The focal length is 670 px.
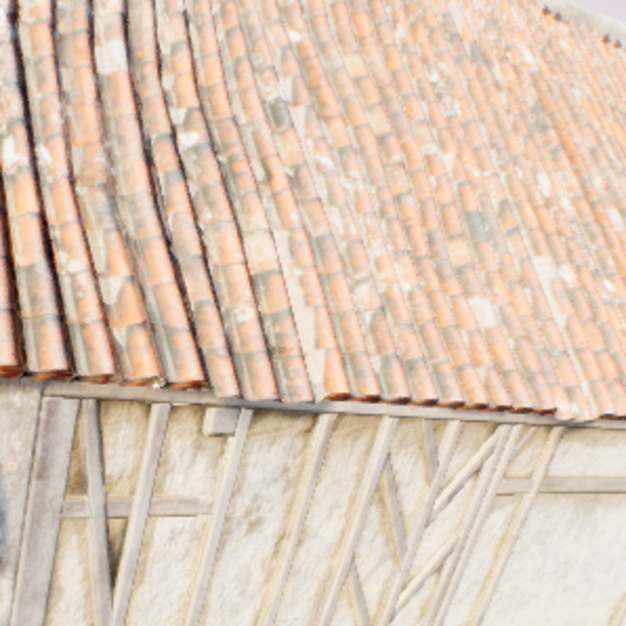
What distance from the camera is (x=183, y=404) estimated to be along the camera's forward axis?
2721mm

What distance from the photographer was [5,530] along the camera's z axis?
2386mm

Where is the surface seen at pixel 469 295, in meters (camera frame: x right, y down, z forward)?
(0.84, -0.06, 4.15)

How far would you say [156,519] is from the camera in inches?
111

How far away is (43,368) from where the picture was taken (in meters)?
2.24

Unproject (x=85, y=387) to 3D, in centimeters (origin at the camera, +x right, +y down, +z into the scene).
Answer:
(-86, 28, 244)

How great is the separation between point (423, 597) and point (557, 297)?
2059mm

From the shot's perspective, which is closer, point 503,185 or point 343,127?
point 343,127

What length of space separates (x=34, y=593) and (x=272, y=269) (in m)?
1.81

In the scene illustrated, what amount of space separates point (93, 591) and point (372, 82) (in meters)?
3.47

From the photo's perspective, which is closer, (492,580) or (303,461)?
(303,461)

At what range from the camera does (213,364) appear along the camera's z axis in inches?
109

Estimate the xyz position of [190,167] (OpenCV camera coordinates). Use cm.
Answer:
(-61, -67, 335)

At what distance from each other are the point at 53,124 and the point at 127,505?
1622 millimetres

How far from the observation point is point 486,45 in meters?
6.06

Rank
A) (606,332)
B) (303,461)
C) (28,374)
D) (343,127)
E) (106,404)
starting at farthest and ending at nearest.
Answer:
1. (606,332)
2. (343,127)
3. (303,461)
4. (106,404)
5. (28,374)

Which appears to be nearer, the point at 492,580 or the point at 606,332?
the point at 492,580

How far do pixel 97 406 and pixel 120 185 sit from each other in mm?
1007

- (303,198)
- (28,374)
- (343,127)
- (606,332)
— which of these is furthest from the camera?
(606,332)

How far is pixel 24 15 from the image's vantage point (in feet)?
10.4

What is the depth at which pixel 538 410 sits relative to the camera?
3999 mm

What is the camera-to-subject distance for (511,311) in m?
4.25

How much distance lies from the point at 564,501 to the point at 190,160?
3247mm
